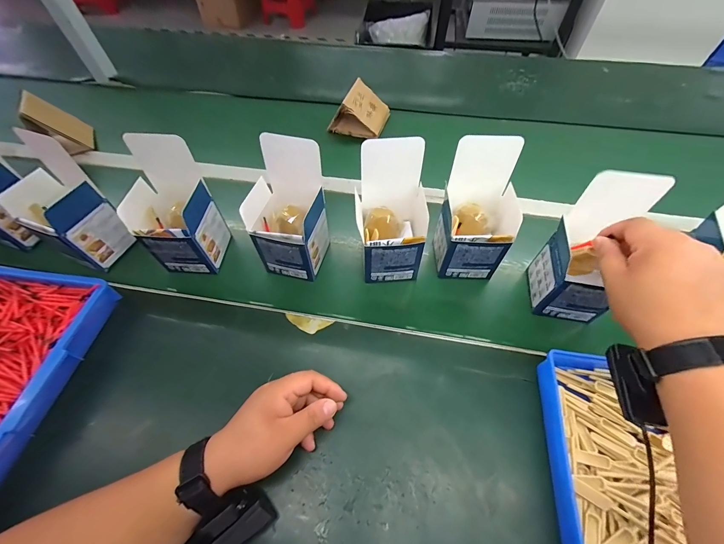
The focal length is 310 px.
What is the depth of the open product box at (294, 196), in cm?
43.6
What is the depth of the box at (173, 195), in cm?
44.4
